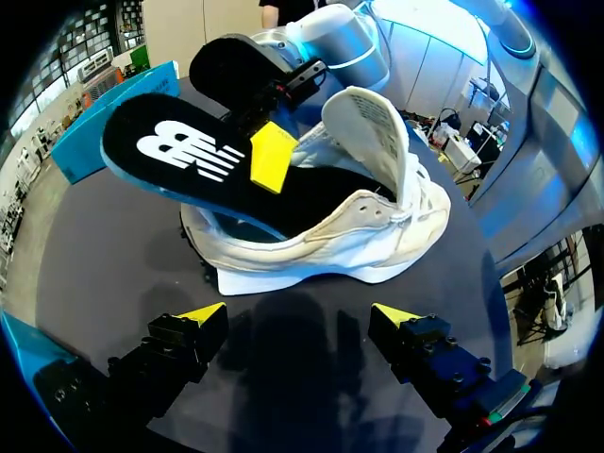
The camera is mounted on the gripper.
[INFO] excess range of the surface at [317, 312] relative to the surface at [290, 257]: 5.7 cm
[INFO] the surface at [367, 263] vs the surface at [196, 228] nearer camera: the surface at [196, 228]
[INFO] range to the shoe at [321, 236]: 12.0 cm
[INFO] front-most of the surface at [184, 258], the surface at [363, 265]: the surface at [363, 265]
